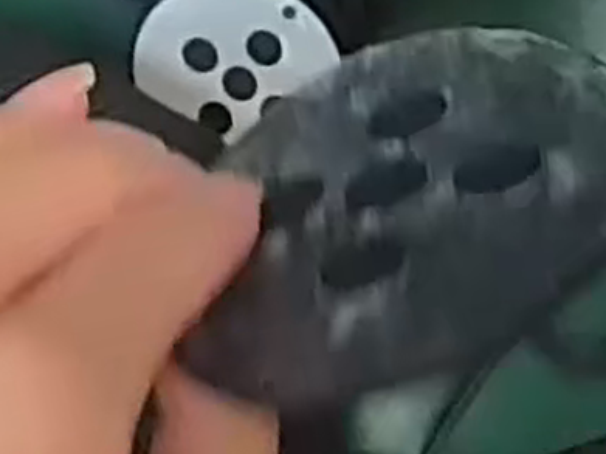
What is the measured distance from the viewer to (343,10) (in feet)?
1.103

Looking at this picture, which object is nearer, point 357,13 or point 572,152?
point 572,152

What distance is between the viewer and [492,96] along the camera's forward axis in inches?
5.92

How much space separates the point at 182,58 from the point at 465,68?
0.663 ft

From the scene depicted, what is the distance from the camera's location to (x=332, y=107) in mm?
162

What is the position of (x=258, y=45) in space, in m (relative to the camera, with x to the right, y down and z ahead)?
(-0.013, -0.051, 0.341)

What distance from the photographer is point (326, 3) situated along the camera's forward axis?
33.5cm

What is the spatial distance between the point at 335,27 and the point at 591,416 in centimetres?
13.8

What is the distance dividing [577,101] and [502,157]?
12 mm

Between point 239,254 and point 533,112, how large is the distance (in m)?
0.039

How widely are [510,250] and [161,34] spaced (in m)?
0.237

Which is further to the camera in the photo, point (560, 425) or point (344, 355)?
point (560, 425)

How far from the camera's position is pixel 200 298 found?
133 millimetres

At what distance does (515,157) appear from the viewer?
139 mm

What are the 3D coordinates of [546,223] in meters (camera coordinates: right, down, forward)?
(0.026, 0.000, 0.128)

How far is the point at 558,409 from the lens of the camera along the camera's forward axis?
1.171 ft

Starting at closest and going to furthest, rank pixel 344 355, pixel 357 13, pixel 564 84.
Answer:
pixel 344 355
pixel 564 84
pixel 357 13

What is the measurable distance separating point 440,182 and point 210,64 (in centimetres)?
21.5

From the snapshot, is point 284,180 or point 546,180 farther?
point 284,180

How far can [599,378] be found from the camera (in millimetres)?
357

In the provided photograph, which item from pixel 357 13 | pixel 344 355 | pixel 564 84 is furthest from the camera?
pixel 357 13

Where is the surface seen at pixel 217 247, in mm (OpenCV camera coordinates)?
(-10, 2, 140)

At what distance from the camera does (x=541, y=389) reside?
1.174 feet
